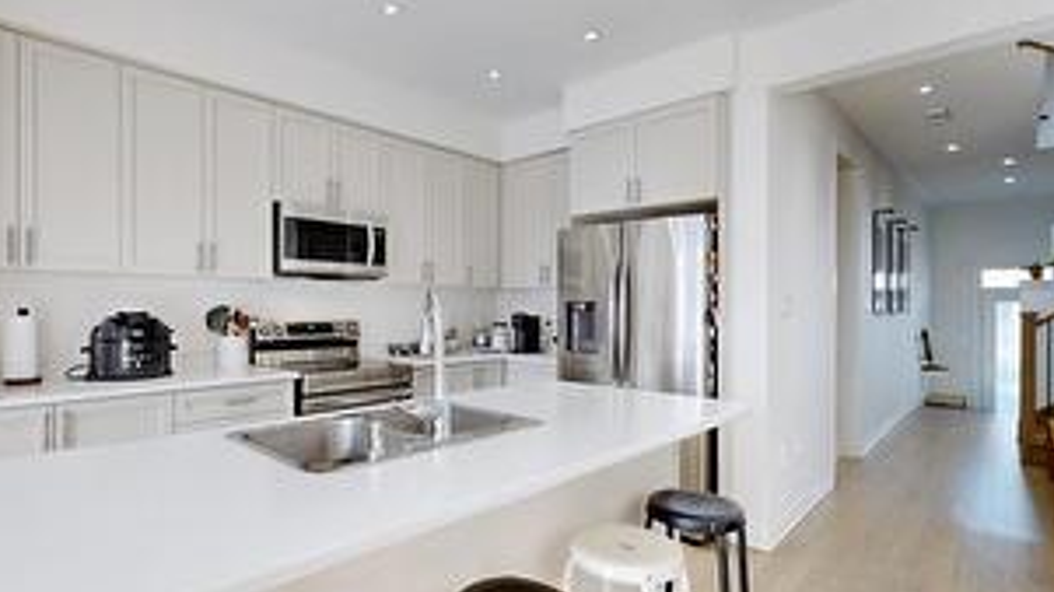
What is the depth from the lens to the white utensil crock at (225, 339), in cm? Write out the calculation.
Edges: (224, 303), (238, 373)
Physical span across the line of sight ~ 37.1 cm
Span in pixels = sqrt((238 - 224)**2 + (373 - 303)**2) = 71 px
Focal length ~ 620 px
Distance = focal length * physical span / span in pixels = 620 * 37.1 / 71 = 324.0 cm
